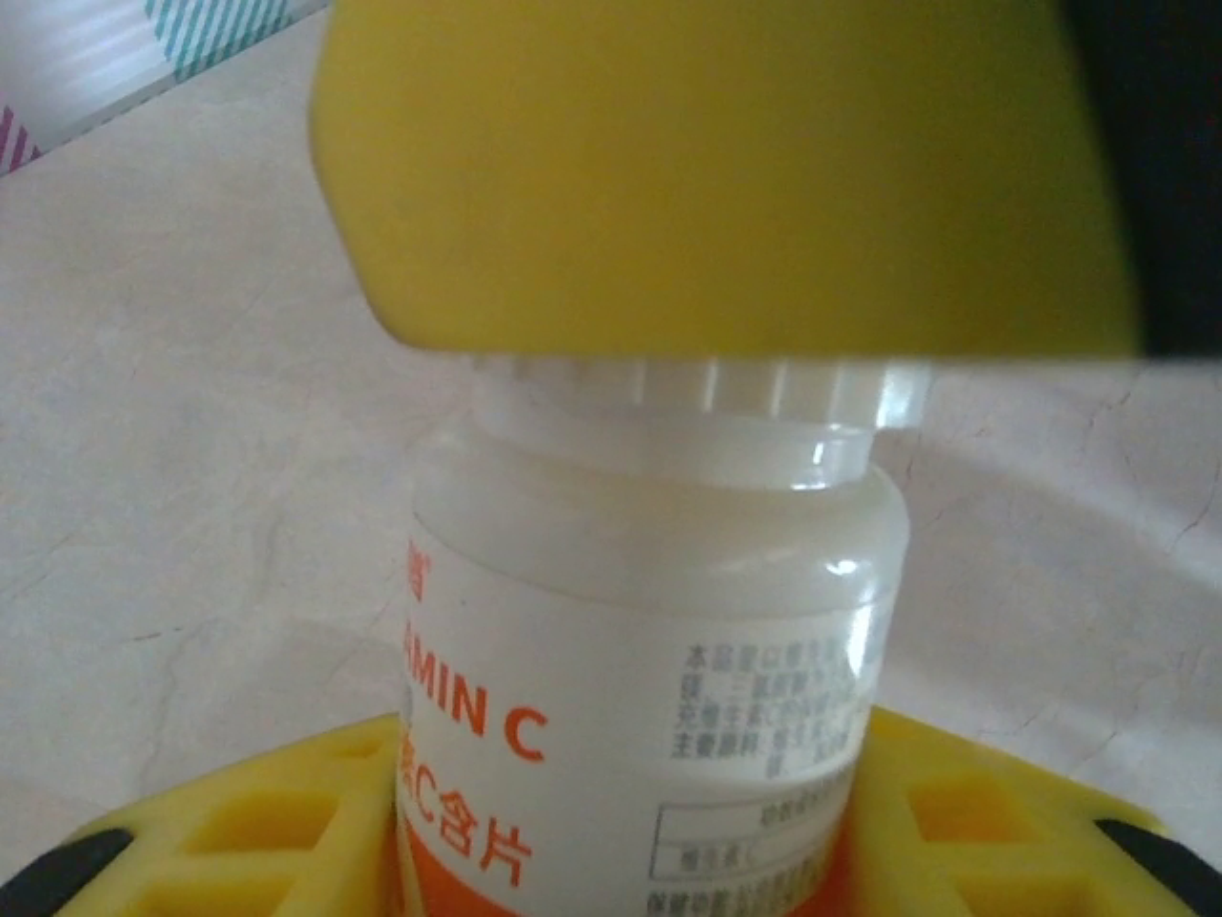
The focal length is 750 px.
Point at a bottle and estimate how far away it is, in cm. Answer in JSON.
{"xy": [655, 553], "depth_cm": 5.6}
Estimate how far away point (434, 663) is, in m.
0.065
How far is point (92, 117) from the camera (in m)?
0.416
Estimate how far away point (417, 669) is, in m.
0.068
